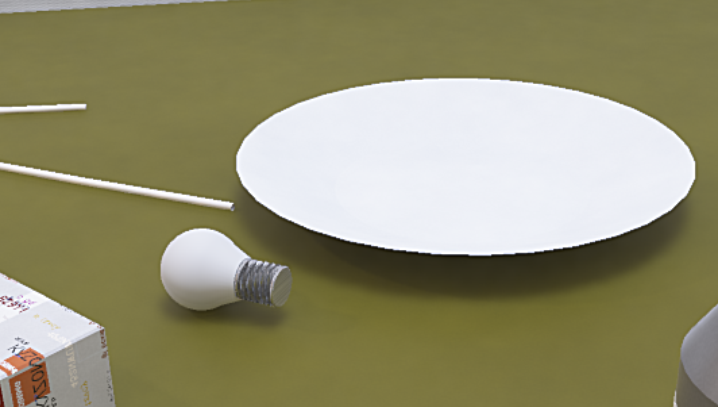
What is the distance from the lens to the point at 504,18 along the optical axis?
833mm

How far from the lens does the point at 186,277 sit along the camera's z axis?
1.409 feet

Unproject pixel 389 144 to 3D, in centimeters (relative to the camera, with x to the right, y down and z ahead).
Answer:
(1.6, -3.2, 59.5)

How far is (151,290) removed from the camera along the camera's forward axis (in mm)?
464

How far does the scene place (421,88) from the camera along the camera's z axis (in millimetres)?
629

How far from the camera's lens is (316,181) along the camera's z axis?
545mm

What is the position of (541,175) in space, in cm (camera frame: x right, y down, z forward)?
(9.2, -1.4, 55.5)

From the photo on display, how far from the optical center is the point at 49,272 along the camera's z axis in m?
0.480

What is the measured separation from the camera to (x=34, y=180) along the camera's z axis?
57.1cm

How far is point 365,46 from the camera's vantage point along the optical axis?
2.538ft

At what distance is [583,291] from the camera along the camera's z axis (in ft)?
1.495
